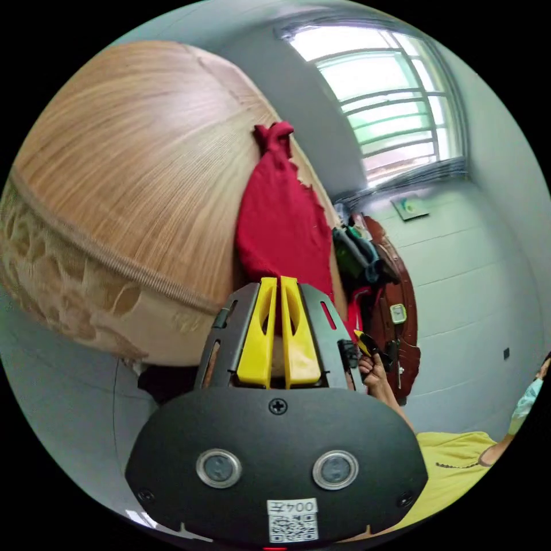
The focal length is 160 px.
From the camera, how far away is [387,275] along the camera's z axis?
43.64 inches

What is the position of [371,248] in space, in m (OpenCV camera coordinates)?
(0.664, -0.235, 1.040)

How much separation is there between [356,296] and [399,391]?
42.45 inches

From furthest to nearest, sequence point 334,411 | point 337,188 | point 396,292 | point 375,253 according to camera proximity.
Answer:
1. point 337,188
2. point 396,292
3. point 375,253
4. point 334,411

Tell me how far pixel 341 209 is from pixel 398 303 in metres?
1.49

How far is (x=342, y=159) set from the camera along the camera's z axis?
1591 millimetres

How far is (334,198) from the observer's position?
6.936 ft

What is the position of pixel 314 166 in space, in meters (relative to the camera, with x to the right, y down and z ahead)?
(0.441, -1.428, 1.687)

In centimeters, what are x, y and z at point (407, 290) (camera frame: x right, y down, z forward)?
(140.4, 10.6, 143.8)

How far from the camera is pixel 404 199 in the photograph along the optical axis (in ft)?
6.10

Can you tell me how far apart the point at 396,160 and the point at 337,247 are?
2002 millimetres

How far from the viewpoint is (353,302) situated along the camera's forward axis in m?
1.13

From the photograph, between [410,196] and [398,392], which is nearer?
[398,392]

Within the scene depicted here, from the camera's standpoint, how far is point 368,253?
3.383 ft

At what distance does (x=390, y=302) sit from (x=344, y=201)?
1.60m

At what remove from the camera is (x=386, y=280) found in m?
1.14

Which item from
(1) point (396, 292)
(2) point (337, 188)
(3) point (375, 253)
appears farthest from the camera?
(2) point (337, 188)

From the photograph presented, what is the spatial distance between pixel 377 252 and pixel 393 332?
2.870 ft

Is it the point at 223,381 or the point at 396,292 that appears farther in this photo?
the point at 396,292

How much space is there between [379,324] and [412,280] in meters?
0.74

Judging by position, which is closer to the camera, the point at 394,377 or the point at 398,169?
the point at 394,377

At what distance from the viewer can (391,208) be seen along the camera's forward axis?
2.00 m

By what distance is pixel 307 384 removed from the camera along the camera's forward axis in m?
0.06
